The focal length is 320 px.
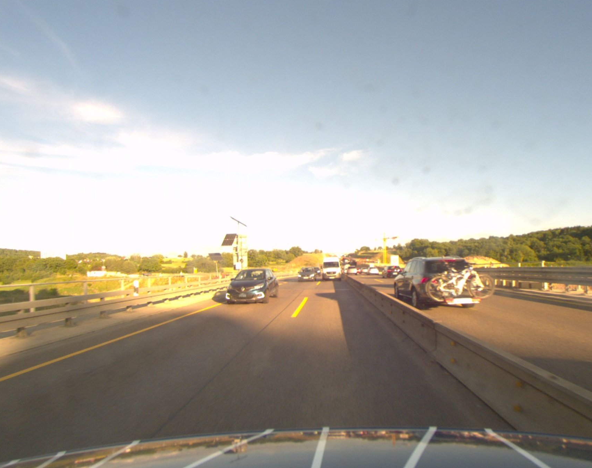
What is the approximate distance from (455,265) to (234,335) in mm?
5984

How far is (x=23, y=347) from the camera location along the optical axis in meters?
7.51

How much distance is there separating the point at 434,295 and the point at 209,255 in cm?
2694

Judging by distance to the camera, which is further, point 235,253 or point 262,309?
point 235,253

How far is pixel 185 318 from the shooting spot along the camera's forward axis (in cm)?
1122

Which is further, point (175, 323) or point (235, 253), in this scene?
point (235, 253)

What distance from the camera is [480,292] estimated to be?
7.40 metres

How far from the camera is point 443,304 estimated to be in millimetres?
7488

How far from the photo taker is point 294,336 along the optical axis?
7.49 metres

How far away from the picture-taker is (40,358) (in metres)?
6.80

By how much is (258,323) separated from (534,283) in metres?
13.5

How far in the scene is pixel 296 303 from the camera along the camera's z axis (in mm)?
14157

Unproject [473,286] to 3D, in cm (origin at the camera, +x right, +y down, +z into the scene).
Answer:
(404, 118, 673)

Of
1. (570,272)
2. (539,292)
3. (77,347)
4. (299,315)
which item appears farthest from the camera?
(539,292)

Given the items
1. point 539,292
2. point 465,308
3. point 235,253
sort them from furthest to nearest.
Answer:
point 235,253, point 539,292, point 465,308

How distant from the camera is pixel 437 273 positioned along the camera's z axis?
8365mm

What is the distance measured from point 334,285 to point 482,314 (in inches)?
741

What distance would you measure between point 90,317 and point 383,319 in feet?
27.9

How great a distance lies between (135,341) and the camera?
7.90 metres

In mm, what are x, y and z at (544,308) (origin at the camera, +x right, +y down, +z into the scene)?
(8310, 2434, 9610)

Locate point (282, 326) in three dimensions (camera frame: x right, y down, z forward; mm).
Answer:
(-367, 2635, 8883)

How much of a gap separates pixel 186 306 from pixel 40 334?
5.87 metres

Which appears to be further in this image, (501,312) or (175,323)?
(175,323)
